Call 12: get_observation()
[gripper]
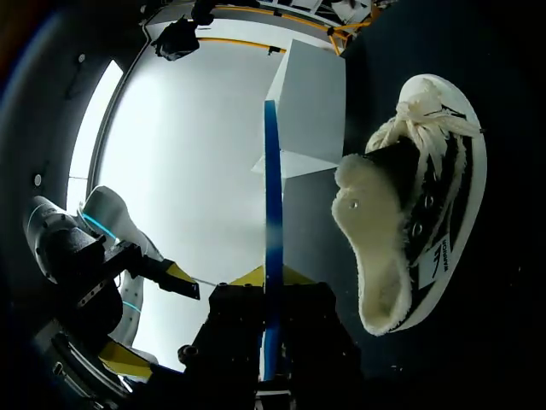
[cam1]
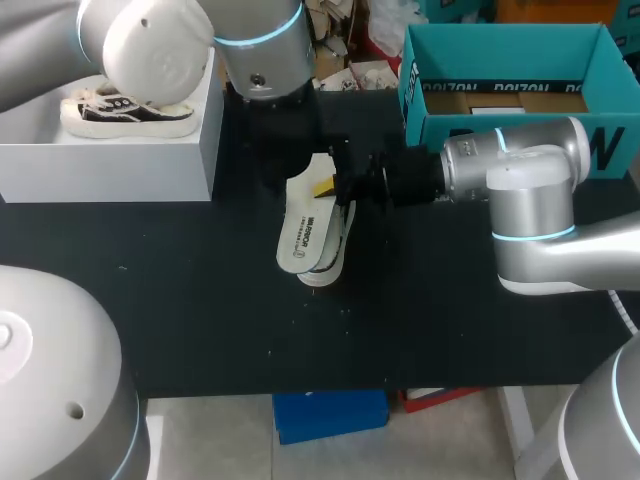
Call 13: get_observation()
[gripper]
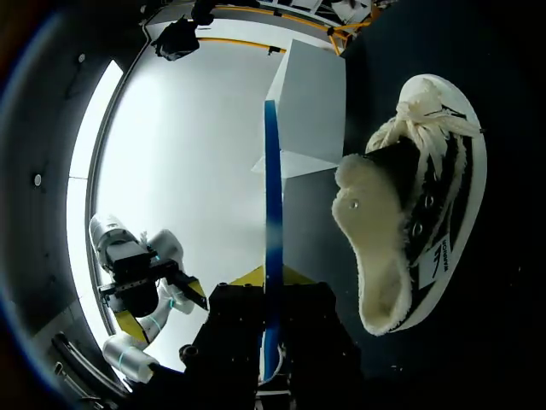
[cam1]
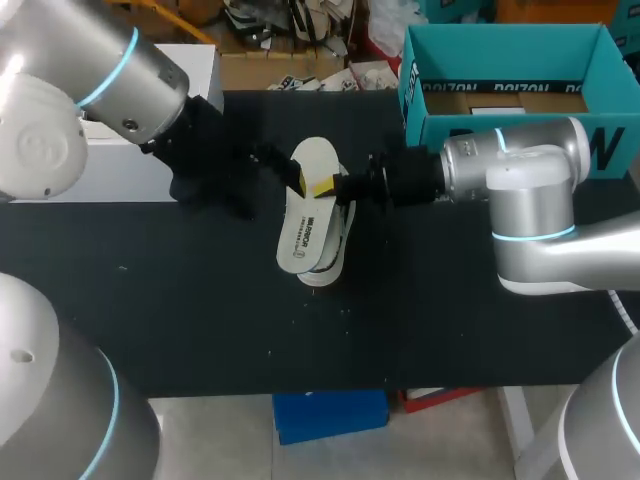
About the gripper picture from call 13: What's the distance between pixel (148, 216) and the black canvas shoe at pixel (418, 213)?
1.729 m
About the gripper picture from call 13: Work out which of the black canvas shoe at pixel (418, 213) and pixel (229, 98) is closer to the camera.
the black canvas shoe at pixel (418, 213)
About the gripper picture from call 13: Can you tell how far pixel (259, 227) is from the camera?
1.531 m
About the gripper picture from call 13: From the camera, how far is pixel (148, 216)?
1.328 m
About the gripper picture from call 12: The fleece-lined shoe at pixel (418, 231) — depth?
0.078 m
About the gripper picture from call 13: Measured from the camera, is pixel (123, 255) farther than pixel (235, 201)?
no
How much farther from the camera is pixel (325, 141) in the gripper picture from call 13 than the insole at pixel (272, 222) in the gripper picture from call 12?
0.230 m
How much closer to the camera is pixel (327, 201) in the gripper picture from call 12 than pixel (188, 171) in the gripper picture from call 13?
1.012 m
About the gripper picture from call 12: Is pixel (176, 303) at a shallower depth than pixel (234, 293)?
no
